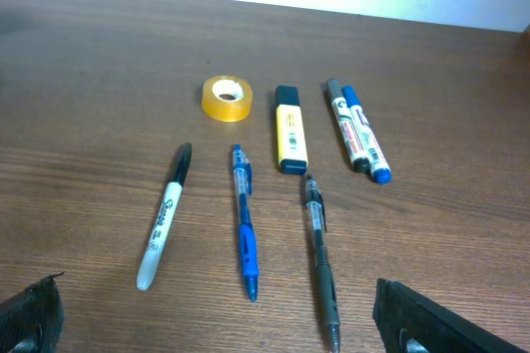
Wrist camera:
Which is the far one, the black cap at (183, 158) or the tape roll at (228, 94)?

The tape roll.

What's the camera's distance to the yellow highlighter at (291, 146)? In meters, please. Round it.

Roughly 0.30 m.

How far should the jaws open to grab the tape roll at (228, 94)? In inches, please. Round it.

Roughly 2 in.

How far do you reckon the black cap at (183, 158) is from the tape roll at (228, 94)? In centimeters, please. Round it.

Roughly 11 cm.

